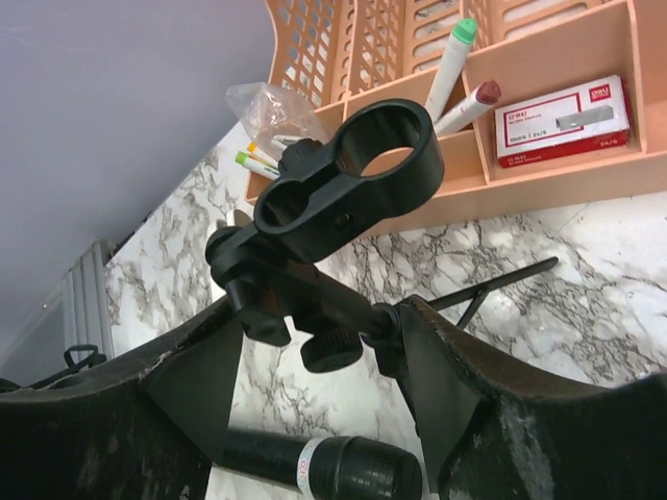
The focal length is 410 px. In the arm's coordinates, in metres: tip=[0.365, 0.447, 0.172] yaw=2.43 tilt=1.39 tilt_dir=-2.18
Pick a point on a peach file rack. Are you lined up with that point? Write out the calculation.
Peach file rack: at (557, 42)
Where the gripper would land if it went straight down: (320, 306)
Offset right in the image ≈ 0.110 m
Offset up in the image ≈ 0.149 m
Image right, in the arm's axes = (cos(yaw), sin(yaw)) = (cos(2.43), sin(2.43)) = (-0.757, 0.653)
Image up, in the arm's axes = (-sin(yaw), cos(yaw)) = (-0.653, -0.757)
Move = offset right × image right + offset up × image up = 0.110 × (-0.757, 0.653) + 0.149 × (-0.653, -0.757) = (-0.181, -0.041) m
Target = tip + move = (0.365, 0.447) + (-0.181, -0.041) = (0.184, 0.406) m
Length of the move = √((-0.181)² + (-0.041)²) = 0.186 m
Lined up (within 0.02 m)? 0.186 ≥ 0.02, so no
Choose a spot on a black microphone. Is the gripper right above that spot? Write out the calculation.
Black microphone: at (329, 468)
Where the gripper would land if it went straight down: (320, 306)
Offset right in the image ≈ -0.067 m, after correcting for the viewing angle (in raw pixels, the point is right of the landing spot)
Offset up in the image ≈ -0.052 m
Image right, in the arm's axes = (cos(yaw), sin(yaw)) = (cos(2.43), sin(2.43)) = (-0.757, 0.653)
Image up, in the arm's axes = (-sin(yaw), cos(yaw)) = (-0.653, -0.757)
Move = offset right × image right + offset up × image up = -0.067 × (-0.757, 0.653) + (-0.052) × (-0.653, -0.757) = (0.085, -0.004) m
Target = tip + move = (0.365, 0.447) + (0.085, -0.004) = (0.450, 0.443) m
Length of the move = √(0.085² + (-0.004)²) = 0.085 m
Lined up (within 0.02 m)? 0.085 ≥ 0.02, so no
